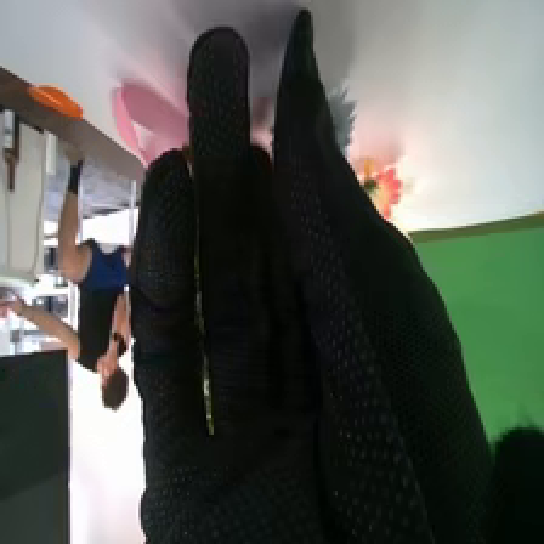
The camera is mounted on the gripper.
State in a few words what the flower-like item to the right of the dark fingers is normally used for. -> decoration
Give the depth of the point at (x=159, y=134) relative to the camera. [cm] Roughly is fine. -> 14
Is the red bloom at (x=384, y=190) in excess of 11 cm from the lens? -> yep
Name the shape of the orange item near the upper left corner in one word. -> oval
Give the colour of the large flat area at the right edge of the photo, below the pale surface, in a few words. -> bright green
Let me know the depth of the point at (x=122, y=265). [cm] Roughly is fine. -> 217
